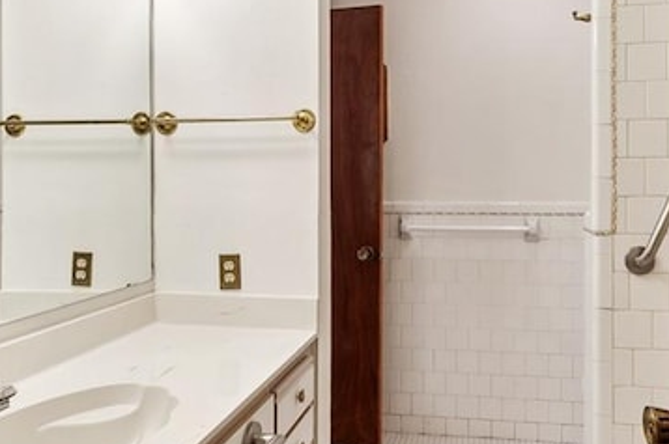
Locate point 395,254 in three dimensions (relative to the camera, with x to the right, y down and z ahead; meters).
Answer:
(0.31, 0.16, 2.82)

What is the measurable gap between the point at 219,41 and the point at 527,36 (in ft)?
4.99

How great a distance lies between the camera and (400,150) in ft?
9.20

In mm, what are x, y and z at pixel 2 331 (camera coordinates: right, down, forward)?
(-776, 252, 1464)

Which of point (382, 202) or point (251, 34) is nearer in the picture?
point (251, 34)

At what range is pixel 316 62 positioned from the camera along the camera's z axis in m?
1.81

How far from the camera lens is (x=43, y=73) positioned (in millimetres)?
1572

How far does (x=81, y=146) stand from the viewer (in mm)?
1738

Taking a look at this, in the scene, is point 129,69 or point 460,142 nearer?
point 129,69

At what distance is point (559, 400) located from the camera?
8.67ft

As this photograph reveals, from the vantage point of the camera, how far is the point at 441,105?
2726 millimetres

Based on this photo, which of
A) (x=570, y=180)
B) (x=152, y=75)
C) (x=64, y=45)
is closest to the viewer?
(x=64, y=45)

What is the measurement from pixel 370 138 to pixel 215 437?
5.42 feet

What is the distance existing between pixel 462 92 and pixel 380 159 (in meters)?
0.57

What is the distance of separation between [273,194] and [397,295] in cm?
116

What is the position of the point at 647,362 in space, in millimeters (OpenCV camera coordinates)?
(944, 423, 1630)

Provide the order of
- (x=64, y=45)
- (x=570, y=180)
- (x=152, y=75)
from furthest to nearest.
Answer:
1. (x=570, y=180)
2. (x=152, y=75)
3. (x=64, y=45)

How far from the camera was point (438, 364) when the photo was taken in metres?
2.80

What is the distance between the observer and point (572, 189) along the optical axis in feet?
8.48

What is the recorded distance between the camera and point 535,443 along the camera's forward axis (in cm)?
268

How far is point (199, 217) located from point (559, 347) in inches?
69.7

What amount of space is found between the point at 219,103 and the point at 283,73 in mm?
242

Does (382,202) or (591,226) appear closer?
(591,226)
